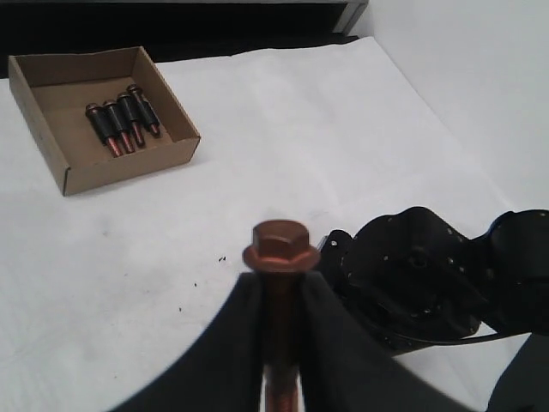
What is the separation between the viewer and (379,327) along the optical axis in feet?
1.04

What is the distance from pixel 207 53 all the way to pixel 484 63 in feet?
1.57

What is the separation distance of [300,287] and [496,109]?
2.533 ft

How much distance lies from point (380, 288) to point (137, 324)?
0.24m

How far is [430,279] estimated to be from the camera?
27.8cm

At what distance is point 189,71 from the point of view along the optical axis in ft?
2.03

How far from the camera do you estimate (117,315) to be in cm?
39.7

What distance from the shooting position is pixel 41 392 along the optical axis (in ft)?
1.12

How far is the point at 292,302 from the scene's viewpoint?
0.346ft

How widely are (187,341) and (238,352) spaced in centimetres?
36.3

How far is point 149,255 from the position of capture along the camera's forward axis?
44.2cm

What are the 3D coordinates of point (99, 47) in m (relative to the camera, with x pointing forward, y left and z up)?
(0.587, 0.241, 0.193)

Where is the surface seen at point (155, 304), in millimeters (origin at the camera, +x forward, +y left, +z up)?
(417, 117, -114)

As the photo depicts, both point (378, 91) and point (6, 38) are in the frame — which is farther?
point (378, 91)

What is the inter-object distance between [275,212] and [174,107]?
0.18 metres

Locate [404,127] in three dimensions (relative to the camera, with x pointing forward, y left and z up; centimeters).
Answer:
(78.5, -23.9, 11.1)

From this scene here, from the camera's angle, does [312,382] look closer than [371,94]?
Yes

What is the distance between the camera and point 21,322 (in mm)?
362

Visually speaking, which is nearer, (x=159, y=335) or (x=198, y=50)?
(x=159, y=335)

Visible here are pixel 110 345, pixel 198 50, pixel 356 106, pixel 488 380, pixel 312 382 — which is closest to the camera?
pixel 312 382

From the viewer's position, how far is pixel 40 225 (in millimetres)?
412

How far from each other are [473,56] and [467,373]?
1.738 ft

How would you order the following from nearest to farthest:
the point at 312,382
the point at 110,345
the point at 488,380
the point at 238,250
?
the point at 312,382 → the point at 110,345 → the point at 238,250 → the point at 488,380
